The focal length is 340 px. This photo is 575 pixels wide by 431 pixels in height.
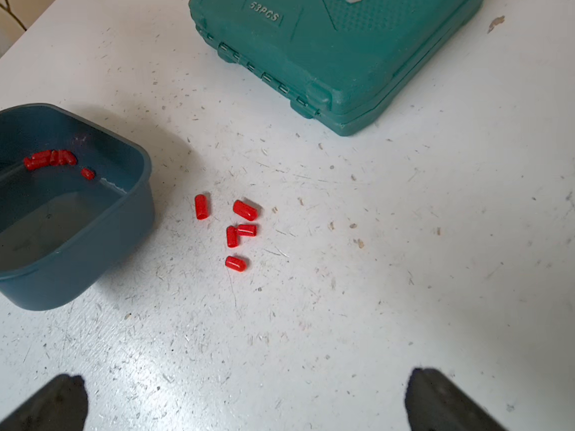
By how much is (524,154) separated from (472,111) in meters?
0.048

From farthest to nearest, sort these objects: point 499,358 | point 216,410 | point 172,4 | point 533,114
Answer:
point 172,4 → point 533,114 → point 216,410 → point 499,358

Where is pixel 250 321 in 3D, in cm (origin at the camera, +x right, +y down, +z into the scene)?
(-3.1, 8.0, 27.4)

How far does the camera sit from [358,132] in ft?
1.020

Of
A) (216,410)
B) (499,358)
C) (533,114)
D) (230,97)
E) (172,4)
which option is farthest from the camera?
(172,4)

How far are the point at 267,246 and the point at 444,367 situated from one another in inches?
5.70

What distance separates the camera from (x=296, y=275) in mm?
279

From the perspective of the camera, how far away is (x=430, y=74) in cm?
31.5

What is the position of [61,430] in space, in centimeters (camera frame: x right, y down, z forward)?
(-6.0, 5.3, 8.3)

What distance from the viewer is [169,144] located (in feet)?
1.173

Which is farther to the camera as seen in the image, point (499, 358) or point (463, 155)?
point (463, 155)

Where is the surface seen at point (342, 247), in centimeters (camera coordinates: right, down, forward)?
(4.2, 2.4, 27.9)

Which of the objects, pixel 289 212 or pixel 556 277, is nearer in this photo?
pixel 556 277

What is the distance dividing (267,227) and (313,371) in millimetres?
112

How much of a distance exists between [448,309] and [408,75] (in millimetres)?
173

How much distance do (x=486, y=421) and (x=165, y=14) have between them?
0.516 meters

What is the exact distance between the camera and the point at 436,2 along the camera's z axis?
0.276 meters

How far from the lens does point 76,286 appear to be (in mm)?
257

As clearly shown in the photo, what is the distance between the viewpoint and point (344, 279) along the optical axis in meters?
0.270

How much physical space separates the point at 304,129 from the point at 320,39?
2.88 inches

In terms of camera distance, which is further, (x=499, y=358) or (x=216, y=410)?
(x=216, y=410)

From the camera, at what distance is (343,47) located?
0.919ft

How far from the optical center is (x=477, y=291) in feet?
0.822
